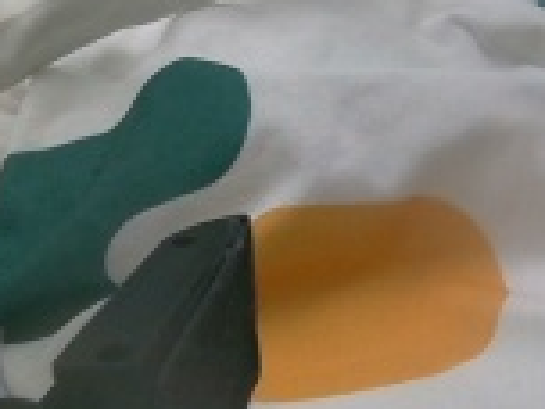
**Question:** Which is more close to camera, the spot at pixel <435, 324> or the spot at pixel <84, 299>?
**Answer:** The spot at pixel <435, 324>

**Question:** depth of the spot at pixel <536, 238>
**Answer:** ~20.6 cm

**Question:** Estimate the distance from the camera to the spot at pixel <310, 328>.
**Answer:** ~20.6 cm

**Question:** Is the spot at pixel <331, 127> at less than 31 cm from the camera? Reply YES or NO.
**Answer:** YES

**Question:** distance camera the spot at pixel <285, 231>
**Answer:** ~21.2 cm

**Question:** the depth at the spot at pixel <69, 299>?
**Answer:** ~23.6 cm

